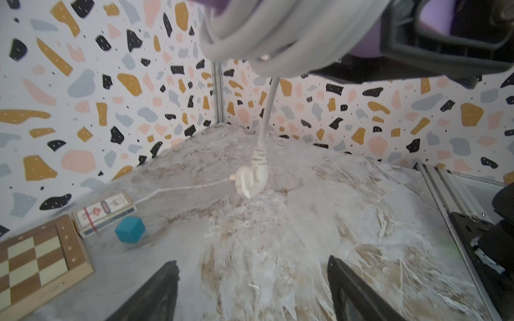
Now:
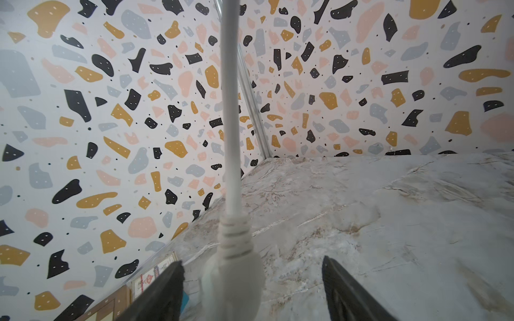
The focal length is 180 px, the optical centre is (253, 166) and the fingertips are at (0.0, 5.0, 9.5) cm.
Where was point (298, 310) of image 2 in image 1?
[242, 237]
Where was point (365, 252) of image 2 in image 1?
[289, 205]
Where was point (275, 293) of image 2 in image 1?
[225, 227]
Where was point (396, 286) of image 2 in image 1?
[303, 225]
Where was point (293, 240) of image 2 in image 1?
[241, 193]
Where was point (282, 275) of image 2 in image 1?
[231, 216]
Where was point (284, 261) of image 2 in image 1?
[233, 207]
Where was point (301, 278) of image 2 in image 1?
[245, 218]
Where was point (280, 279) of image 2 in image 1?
[230, 218]
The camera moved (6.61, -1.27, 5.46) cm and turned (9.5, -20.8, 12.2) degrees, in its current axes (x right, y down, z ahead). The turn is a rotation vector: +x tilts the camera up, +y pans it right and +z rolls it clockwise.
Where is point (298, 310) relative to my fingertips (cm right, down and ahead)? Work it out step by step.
Match in image 1: (242, 237)
Lens distortion: small
Without the rotation = (242, 237) rotated by (-9.5, 20.8, -12.2) degrees = (333, 274)
Parallax in y = 274 - 310 = -36 px
Pixels from centre = 274 - 166 = 108 px
Depth = (focal length * move down - pixels from centre * move ahead) / parallax = (180 * (-1.27) - 108 * 5.46) / (-36) = (-228.6 - 589.68) / (-36) = -818.28 / (-36) = 22.7 cm
Right of the camera: about 5.7 cm
Down from the camera: about 16.9 cm
Offset = (right, down, depth) - fingertips = (5.7, 16.9, 22.7) - (0.0, 5.0, 9.5) = (5.7, 11.9, 13.2) cm
Would the fingertips close on that exact spot? no
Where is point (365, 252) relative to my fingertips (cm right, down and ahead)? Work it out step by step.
Match in image 1: (289, 205)
Lens distortion: small, but non-square pixels can throw off triangulation
Depth: about 27.2 cm
Right of the camera: about 16.9 cm
Down from the camera: about 12.1 cm
Offset = (right, down, depth) - fingertips = (16.9, 12.1, 27.2) - (0.0, 5.0, 9.5) = (16.9, 7.1, 17.7) cm
Would the fingertips close on that exact spot? no
